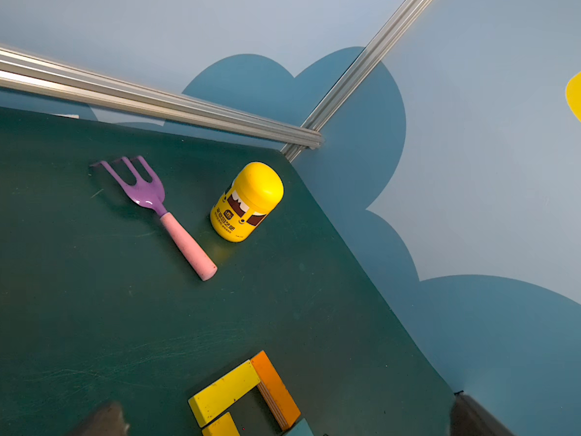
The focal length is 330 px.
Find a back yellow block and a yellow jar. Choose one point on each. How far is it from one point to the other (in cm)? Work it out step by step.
Back yellow block: pixel (215, 398), depth ≈ 34.2 cm
Yellow jar: pixel (254, 193), depth ≈ 45.8 cm
Difference across the image ≈ 20.7 cm
Depth difference = 45.8 − 34.2 = 11.6 cm
Total distance = √(difference across the image² + depth difference²) = √(20.7² + 11.6²) = 23.7 cm
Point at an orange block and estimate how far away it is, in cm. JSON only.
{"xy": [277, 396], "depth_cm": 39.4}
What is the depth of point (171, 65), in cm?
49.5
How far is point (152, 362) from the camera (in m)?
0.334
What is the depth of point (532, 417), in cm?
64.7
